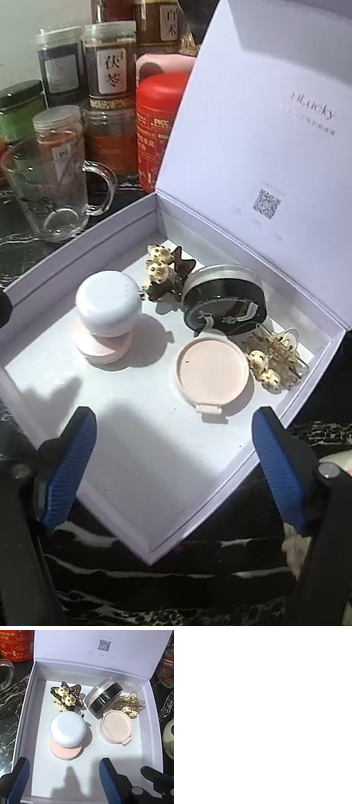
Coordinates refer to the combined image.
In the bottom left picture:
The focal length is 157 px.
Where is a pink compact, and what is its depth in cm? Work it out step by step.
Location: (66, 751)
Opposite edges: (61, 758), (72, 711)
Size in the image = sqrt((72 - 61)^2 + (758 - 711)^2) = 48 px
Physical size: about 6.7 cm
Distance from the camera = focal length * physical size / size in the image = 157 * 6.7 / 48 = 21.9 cm
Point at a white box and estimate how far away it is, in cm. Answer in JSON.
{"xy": [150, 719], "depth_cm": 23.8}
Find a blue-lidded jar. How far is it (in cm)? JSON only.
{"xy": [68, 732], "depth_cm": 19.1}
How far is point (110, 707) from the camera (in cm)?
25.6
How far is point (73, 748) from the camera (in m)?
0.217
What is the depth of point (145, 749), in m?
0.242
